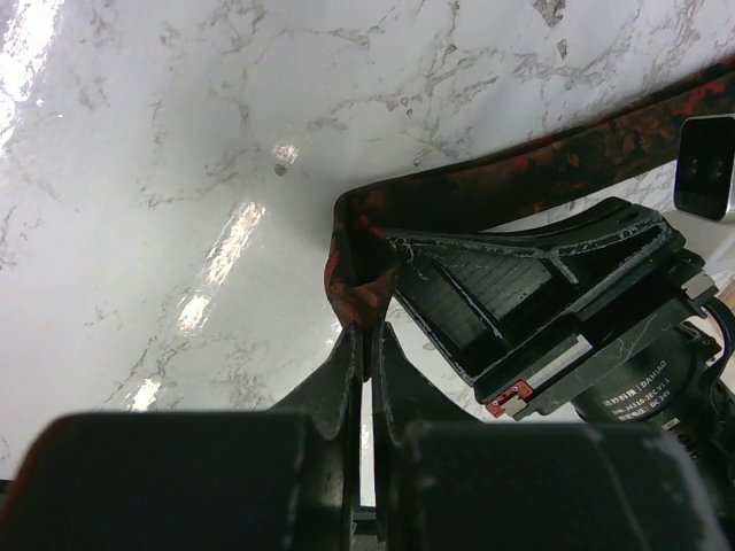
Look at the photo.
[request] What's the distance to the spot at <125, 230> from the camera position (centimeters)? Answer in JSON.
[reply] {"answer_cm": 17.3}
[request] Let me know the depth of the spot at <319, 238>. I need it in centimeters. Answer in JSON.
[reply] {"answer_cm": 20.9}
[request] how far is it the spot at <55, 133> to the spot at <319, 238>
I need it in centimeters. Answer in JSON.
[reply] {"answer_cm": 10.6}
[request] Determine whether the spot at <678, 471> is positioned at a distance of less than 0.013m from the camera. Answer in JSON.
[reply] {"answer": false}
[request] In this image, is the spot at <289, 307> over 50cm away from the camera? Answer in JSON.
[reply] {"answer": false}
